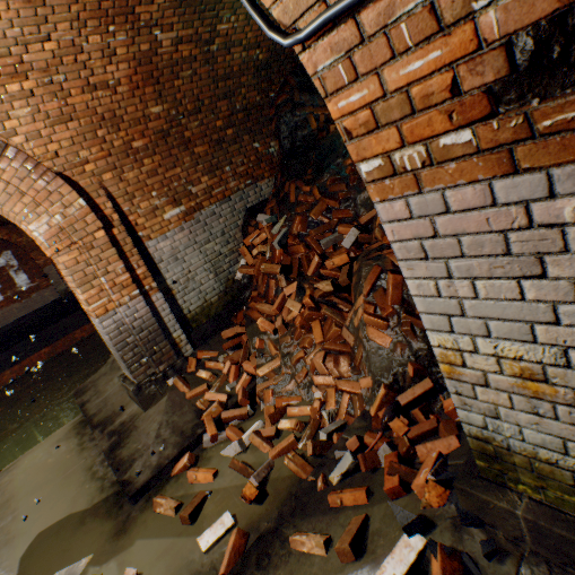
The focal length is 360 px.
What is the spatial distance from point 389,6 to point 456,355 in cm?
139

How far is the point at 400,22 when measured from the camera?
1.03 metres

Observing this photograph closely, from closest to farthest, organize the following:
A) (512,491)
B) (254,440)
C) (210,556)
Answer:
1. (512,491)
2. (210,556)
3. (254,440)

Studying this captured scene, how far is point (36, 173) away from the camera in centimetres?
421

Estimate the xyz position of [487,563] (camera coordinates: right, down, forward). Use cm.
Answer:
(98, 134, 192)

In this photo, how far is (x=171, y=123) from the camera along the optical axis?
519 centimetres

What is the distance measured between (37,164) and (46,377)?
14097 millimetres

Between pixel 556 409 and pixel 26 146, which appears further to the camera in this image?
pixel 26 146

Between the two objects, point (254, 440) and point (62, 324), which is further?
point (62, 324)

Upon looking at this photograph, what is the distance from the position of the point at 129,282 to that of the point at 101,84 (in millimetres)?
2548

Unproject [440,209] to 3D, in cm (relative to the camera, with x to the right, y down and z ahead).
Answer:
(56, -29, 132)

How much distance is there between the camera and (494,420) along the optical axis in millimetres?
1737

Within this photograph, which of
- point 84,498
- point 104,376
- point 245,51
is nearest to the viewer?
point 84,498

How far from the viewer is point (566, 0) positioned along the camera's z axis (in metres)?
0.78

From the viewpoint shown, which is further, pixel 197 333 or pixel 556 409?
pixel 197 333

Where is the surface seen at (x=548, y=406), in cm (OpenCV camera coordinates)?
(102, 46, 149)

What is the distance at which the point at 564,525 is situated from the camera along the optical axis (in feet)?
5.54

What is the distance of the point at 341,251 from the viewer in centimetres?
496

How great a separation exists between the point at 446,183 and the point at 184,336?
195 inches

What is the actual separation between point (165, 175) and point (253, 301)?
2.36 meters

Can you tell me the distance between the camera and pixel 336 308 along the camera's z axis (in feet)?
14.4

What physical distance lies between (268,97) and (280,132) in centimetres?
64

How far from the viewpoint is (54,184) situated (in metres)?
4.32
